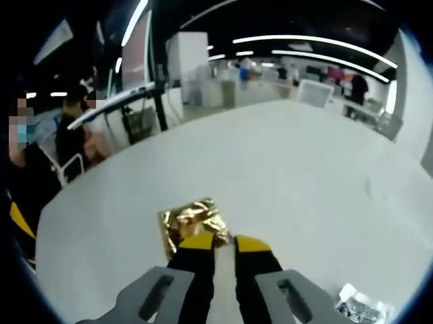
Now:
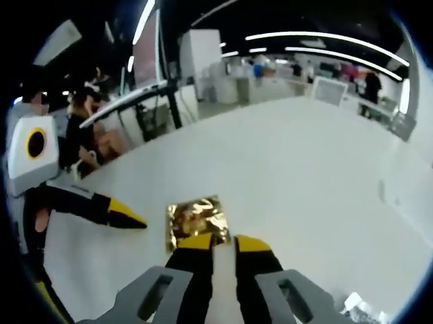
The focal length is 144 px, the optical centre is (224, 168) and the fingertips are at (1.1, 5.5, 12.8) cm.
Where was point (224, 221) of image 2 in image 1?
[221, 222]
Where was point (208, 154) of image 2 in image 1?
[194, 155]
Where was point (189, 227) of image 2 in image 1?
[186, 231]
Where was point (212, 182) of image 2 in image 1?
[202, 184]
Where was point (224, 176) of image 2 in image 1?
[214, 178]
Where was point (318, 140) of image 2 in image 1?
[303, 141]
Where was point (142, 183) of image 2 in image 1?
[131, 186]
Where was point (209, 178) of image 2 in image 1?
[199, 180]
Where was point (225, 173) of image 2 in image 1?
[214, 174]
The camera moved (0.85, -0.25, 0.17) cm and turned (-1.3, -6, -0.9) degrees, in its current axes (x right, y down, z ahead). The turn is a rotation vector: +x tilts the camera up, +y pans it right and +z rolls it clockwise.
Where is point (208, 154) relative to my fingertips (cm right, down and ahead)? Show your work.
Same point in image 1: (194, 155)
Lens distortion: small
Without the rotation = (194, 155) rotated by (1.3, 6, 0.9) degrees = (210, 152)
Parallax in x = 210 - 208 = 2 px, too small to triangulate
Depth: about 24.4 cm
Right of the camera: about -2.9 cm
Down from the camera: about -2.5 cm
From the fingertips = (right, down, depth) - fingertips = (-2.9, -2.5, 24.4) - (1.1, 5.5, 12.8) = (-4.0, -8.0, 11.6) cm
Is that point where the fingertips would close? no
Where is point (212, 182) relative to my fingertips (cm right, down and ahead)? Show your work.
Same point in image 1: (202, 184)
Lens distortion: small
Without the rotation = (202, 184) rotated by (1.3, 6, 0.9) degrees = (217, 180)
Parallax in x = 217 - 212 = 5 px, too small to triangulate
Depth: about 18.7 cm
Right of the camera = (x - centre x) * depth / focal length = (212 - 224) * 18.7 / 144 = -1.6 cm
Down from the camera = (y - centre y) * depth / focal length = (182 - 168) * 18.7 / 144 = 1.8 cm
From the fingertips = (right, down, depth) - fingertips = (-1.6, 1.8, 18.7) - (1.1, 5.5, 12.8) = (-2.7, -3.7, 5.9) cm
Is that point where the fingertips would close? no
